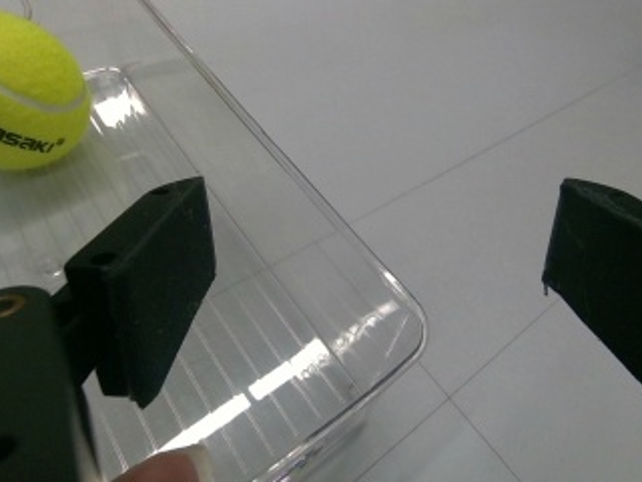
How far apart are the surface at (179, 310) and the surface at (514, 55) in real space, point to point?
approximately 34.4 cm
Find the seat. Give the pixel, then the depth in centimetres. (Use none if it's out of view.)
none
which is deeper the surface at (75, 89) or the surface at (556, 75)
the surface at (556, 75)
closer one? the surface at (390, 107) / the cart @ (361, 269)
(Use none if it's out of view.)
none
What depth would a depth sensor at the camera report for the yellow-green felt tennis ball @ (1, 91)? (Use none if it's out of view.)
approximately 18.1 cm
